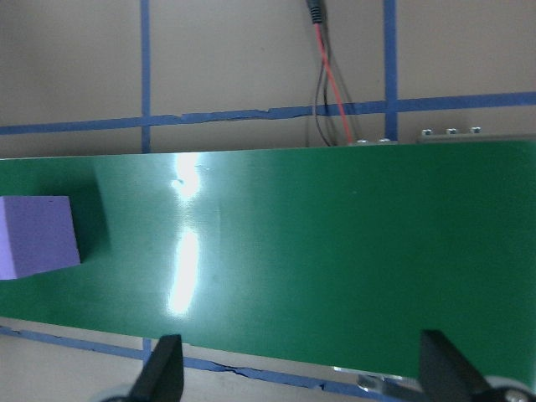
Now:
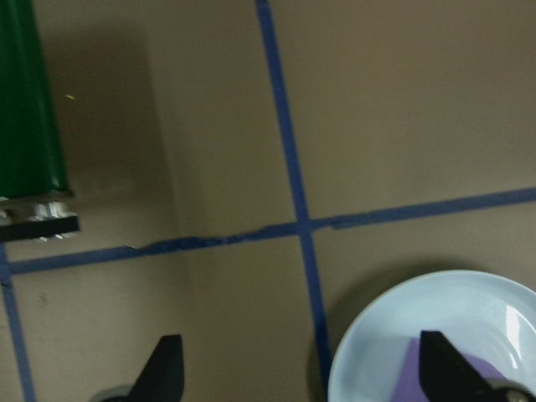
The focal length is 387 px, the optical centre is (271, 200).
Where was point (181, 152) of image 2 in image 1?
out of view
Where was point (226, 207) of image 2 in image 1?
out of view
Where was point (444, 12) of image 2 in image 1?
out of view
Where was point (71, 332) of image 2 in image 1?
out of view
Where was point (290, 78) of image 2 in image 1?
out of view
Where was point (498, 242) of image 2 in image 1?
out of view
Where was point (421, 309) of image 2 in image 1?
out of view
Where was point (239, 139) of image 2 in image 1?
out of view
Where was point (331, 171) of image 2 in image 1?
out of view
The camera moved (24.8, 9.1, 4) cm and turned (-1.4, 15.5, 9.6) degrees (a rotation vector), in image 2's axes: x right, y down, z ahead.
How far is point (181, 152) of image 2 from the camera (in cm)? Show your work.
In image 1: out of view, so can't triangulate
Estimated depth: about 29.2 cm
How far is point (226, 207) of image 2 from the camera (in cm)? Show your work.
In image 1: out of view, so can't triangulate
Estimated depth: about 29.3 cm
